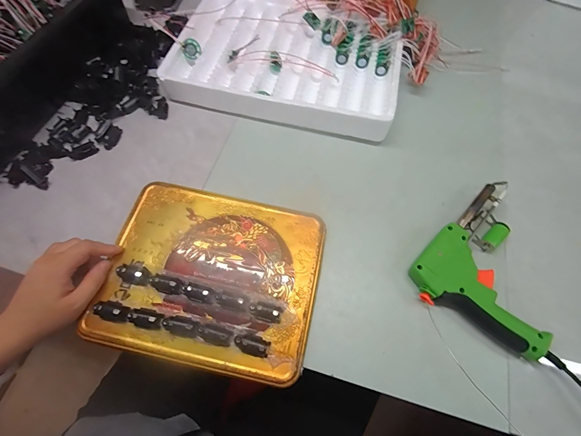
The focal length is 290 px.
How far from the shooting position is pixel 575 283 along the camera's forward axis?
1.259 feet

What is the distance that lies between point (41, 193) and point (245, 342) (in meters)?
0.34

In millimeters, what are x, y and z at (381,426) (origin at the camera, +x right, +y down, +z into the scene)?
(285, 655, 917)

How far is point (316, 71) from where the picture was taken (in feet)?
1.51

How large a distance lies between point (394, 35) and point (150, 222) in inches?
18.04

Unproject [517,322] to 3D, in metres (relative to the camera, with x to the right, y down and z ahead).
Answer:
(0.240, 0.111, 0.310)

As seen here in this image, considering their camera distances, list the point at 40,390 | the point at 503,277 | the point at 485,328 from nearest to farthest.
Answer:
the point at 485,328 → the point at 503,277 → the point at 40,390

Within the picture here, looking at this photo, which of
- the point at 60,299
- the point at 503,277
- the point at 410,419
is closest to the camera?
the point at 60,299

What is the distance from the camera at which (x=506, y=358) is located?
1.040ft

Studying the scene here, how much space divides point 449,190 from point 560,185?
183 millimetres

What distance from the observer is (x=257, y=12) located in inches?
20.05

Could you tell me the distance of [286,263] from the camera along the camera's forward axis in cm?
34.0

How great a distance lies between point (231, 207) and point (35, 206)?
0.25 meters

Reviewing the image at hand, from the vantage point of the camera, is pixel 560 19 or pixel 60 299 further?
pixel 560 19

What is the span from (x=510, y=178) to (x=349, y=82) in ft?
0.90

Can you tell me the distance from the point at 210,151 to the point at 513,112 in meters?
0.49

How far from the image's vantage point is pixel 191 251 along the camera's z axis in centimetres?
33.9

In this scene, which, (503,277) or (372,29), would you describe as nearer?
(503,277)

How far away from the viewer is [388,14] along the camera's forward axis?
472 mm

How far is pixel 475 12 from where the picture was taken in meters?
0.58

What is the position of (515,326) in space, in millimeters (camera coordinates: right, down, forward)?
(237, 114, 307)

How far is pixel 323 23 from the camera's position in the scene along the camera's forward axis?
49.0 cm

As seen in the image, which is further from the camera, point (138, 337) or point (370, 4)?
point (370, 4)
